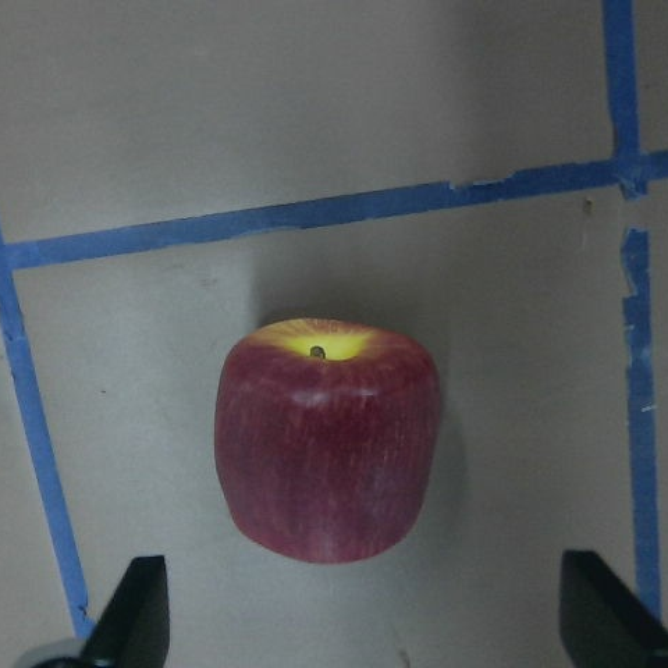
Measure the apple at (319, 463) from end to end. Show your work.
Actual size ≈ 8.0 cm
Endpoints: (306, 561), (340, 321)
Size in the image = sqrt((340 - 306)^2 + (561 - 321)^2) = 242 px
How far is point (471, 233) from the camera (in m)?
0.24
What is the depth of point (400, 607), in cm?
27.7
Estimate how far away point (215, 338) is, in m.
0.25
